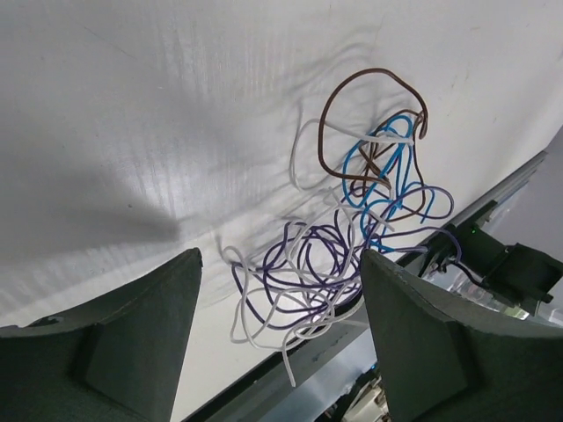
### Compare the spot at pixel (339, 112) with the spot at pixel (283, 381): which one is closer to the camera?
The spot at pixel (339, 112) is closest.

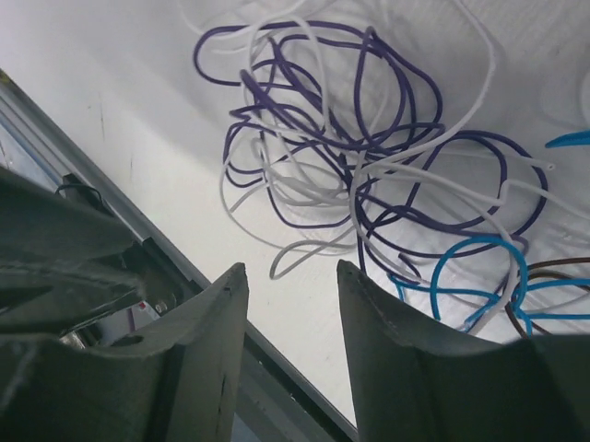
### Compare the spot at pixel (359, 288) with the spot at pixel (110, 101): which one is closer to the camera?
The spot at pixel (359, 288) is closest.

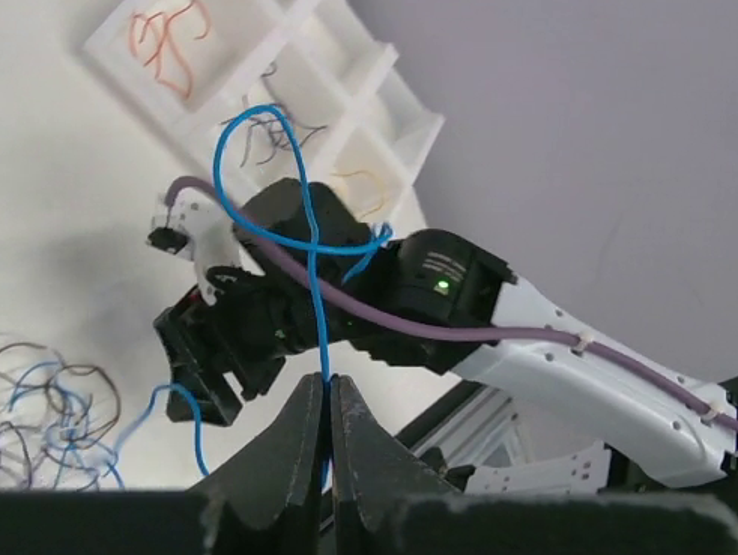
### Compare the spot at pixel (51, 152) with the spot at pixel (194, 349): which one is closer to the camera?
The spot at pixel (194, 349) is closest.

